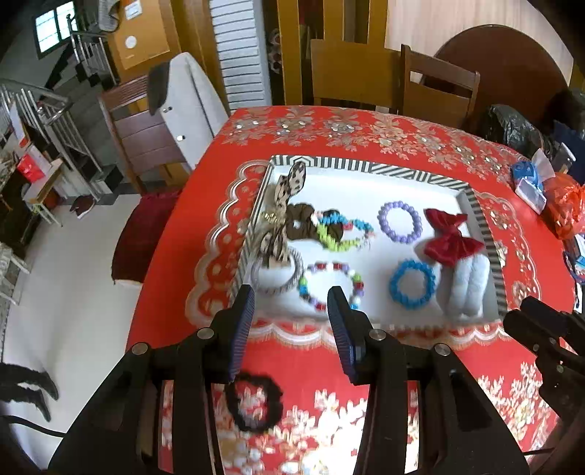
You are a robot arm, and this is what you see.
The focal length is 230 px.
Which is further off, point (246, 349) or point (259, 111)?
point (259, 111)
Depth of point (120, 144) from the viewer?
25.6 inches
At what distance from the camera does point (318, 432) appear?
6.3 inches
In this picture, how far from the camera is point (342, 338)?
3.4 inches
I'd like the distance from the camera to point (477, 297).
7.1 inches
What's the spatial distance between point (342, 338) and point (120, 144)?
39.0 inches
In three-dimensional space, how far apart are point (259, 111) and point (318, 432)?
23.8 inches
